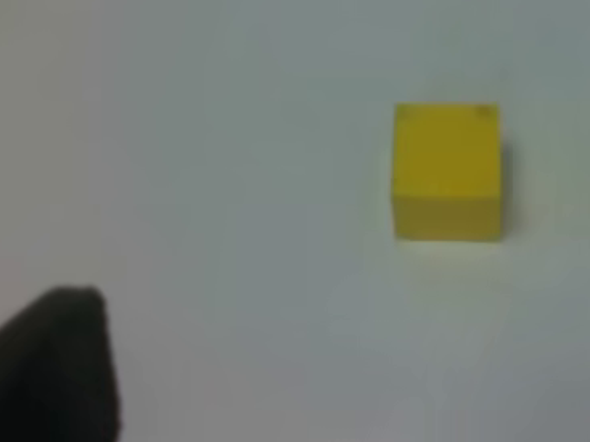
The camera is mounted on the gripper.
the yellow cube @ (447, 155) left/right of gripper: Right
